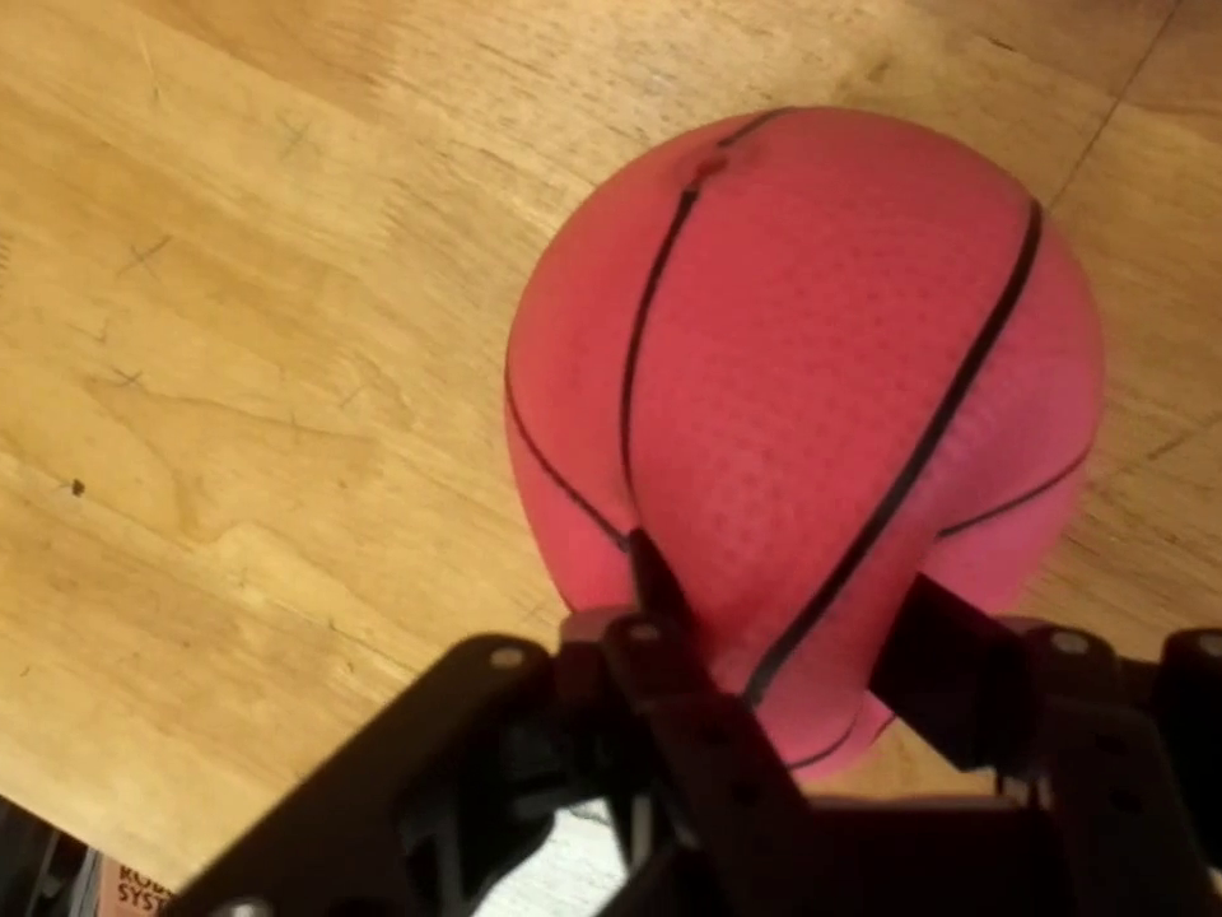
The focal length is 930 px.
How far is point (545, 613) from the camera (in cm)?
28.2
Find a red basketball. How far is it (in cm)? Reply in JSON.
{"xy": [807, 361], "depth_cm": 12.9}
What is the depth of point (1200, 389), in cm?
22.0
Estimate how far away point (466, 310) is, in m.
0.259
